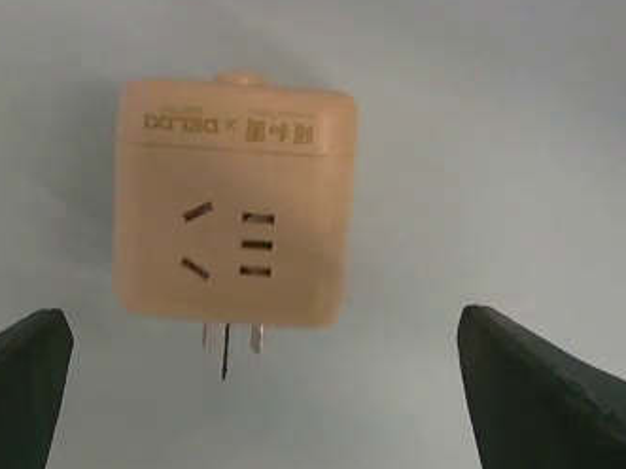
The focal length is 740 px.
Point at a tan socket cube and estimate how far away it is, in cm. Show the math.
Pixel: (235, 167)
Endpoints: (115, 195), (350, 203)
Size in pixels = √((350 − 115)² + (203 − 195)²) = 235 px
Actual size ≈ 5.4 cm
Distance = focal length × actual size / size in pixels = 740 × 5.4 / 235 = 17.0 cm
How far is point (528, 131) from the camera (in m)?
0.226
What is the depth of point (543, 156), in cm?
22.7
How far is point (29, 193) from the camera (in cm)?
24.0
